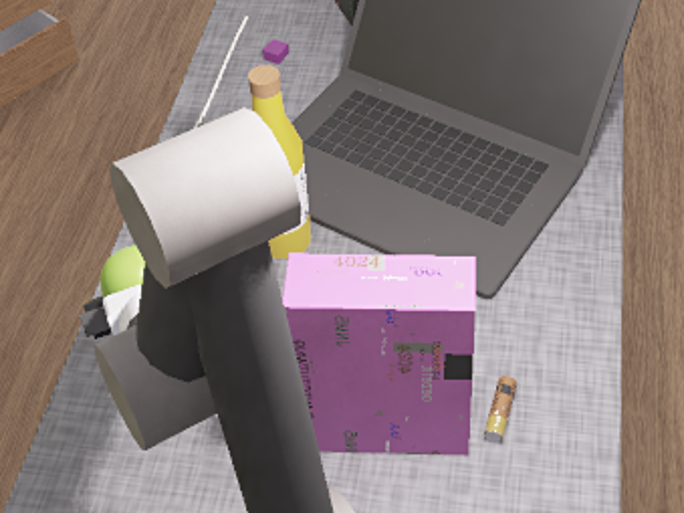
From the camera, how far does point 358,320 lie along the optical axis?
37.84 inches

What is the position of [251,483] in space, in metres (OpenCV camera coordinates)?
(-0.064, 0.159, 0.839)

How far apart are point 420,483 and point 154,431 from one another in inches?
14.04

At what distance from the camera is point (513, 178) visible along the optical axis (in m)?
1.32

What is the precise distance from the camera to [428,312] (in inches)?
37.30

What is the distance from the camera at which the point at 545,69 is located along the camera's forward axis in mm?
1329

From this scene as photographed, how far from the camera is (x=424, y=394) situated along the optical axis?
1032mm

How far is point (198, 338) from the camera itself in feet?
2.51

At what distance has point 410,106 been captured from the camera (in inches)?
55.66

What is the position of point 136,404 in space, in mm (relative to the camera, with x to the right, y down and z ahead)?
(-136, 98, 787)

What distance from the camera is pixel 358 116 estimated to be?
1405 mm

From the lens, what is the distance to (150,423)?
795 mm

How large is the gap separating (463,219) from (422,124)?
0.16 meters

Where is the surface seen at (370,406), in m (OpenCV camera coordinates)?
(0.025, 0.133, 1.051)
